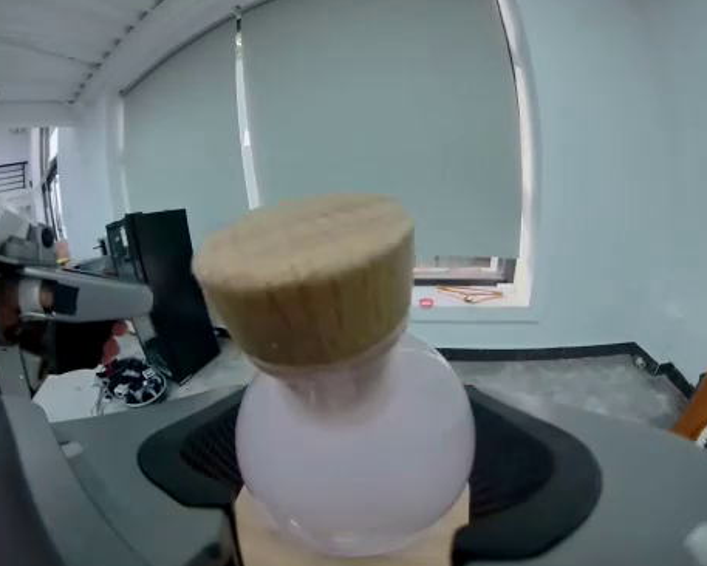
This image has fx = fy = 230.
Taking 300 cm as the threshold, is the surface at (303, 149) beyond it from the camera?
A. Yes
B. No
B
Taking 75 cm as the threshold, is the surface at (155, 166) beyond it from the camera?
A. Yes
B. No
A
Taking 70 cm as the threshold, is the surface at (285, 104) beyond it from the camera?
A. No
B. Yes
B
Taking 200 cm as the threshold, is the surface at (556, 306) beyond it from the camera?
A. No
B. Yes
A
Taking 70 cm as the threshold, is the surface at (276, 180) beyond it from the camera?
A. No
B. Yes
B
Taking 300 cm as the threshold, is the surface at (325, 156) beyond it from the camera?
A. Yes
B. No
B
